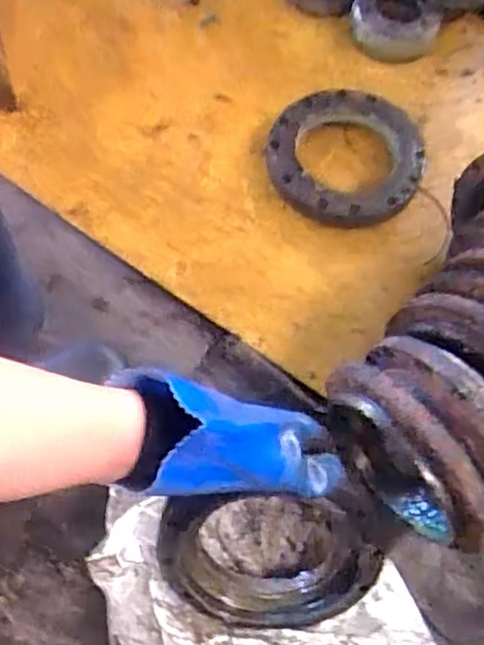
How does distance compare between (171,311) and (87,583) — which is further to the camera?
(171,311)

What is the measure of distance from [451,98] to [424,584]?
2.196 feet

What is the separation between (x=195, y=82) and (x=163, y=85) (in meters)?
0.04

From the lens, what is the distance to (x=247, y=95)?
0.87 meters

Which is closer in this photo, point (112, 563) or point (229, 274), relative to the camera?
point (112, 563)

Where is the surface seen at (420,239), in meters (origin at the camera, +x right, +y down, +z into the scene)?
(0.222, -0.103, 0.792)

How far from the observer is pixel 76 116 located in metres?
0.87

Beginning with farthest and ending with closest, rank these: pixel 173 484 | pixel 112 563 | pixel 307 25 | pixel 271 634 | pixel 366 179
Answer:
1. pixel 307 25
2. pixel 366 179
3. pixel 271 634
4. pixel 112 563
5. pixel 173 484

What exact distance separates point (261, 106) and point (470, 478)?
0.59m

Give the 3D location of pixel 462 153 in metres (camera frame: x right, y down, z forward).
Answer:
(0.293, -0.224, 0.854)

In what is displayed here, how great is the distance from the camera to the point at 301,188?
2.568ft

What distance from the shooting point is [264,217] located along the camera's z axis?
0.80 m

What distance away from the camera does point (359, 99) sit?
84.5 centimetres

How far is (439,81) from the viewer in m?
0.93

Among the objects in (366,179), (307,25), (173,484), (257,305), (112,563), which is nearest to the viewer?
(173,484)

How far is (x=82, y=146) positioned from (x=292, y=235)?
1.012 ft

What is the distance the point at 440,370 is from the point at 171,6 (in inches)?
28.15

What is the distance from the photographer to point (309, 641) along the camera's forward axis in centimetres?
57.8

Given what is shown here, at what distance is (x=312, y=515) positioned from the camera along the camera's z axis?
2.028 feet

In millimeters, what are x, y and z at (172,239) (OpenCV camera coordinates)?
(-87, -104, 784)

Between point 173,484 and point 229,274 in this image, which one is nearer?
point 173,484

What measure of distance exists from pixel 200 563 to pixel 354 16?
0.78 meters

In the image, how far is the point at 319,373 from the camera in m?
0.72
